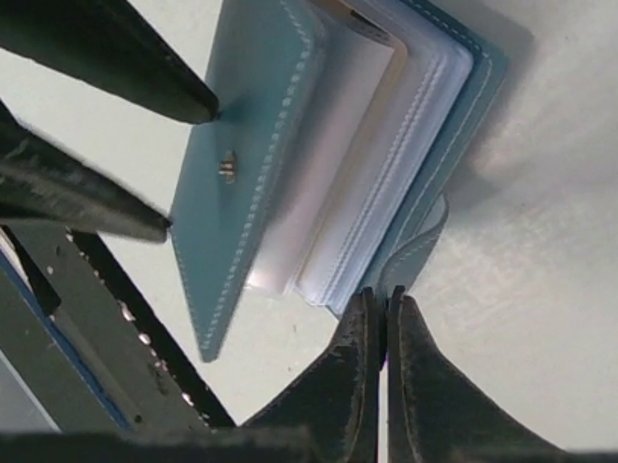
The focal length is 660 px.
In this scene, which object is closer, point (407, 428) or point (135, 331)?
point (407, 428)

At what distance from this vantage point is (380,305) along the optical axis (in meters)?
0.13

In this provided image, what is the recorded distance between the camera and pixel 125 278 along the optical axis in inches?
11.71

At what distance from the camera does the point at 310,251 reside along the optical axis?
0.19 metres

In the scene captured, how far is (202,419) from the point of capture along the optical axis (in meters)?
0.30

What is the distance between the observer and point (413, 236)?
7.28 inches

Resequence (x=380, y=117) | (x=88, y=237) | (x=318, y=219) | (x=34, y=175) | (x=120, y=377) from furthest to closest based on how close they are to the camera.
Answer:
(x=120, y=377), (x=88, y=237), (x=318, y=219), (x=380, y=117), (x=34, y=175)

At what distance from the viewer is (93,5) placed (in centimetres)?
14.7

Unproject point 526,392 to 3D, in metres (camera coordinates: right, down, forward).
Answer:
(0.068, 0.050, 0.197)

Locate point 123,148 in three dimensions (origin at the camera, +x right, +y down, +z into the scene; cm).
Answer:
(-7.0, -3.2, 26.3)

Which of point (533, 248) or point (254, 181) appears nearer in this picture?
point (254, 181)

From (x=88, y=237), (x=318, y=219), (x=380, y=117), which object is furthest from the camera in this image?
(x=88, y=237)

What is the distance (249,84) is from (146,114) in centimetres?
10.3

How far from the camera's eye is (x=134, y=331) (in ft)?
1.00

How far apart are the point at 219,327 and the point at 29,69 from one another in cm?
16.2

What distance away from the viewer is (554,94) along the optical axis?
0.16 meters

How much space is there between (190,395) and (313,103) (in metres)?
0.18

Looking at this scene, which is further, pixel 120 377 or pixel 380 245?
pixel 120 377

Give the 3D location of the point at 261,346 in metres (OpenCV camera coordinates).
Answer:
(-0.018, 0.045, 0.262)

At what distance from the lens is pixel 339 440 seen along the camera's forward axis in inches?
2.79

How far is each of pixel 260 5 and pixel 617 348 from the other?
13.0cm

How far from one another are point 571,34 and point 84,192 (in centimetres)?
11.7

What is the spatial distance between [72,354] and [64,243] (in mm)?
65
